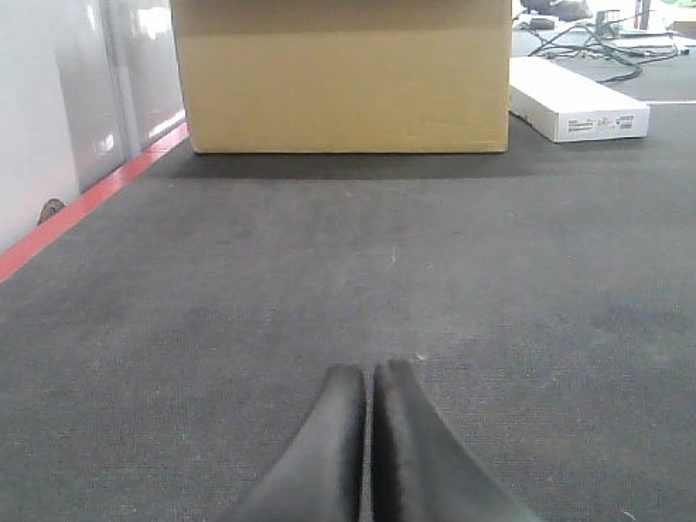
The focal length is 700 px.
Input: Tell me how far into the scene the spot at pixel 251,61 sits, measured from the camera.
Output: Around 959 mm.
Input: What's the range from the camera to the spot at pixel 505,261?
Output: I'd estimate 624 mm.
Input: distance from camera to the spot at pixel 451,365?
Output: 469 mm, roughly.
